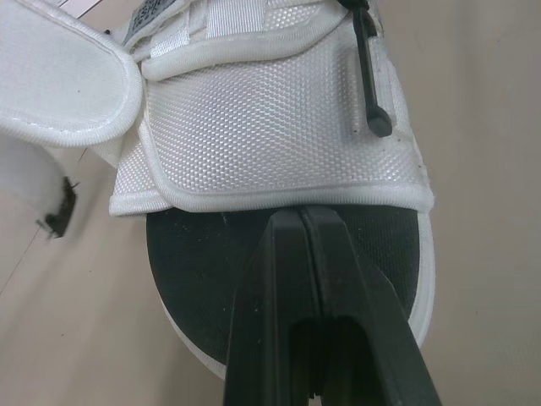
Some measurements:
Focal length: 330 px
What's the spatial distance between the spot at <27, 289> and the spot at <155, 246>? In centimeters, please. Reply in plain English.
Taking depth into account, the spot at <27, 289> and the spot at <155, 246> are 9.8cm apart.
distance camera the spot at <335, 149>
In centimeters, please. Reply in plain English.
In camera coordinates, the spot at <335, 149> has a depth of 9.1cm.
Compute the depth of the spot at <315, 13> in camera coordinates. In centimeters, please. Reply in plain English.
From the viewpoint of this photo, the spot at <315, 13> is 9.4cm away.
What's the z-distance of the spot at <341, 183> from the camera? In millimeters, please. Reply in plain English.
Relative to the camera, the spot at <341, 183> sits at a depth of 88mm.
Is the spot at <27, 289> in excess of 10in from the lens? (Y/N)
N
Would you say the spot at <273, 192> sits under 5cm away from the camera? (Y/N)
N
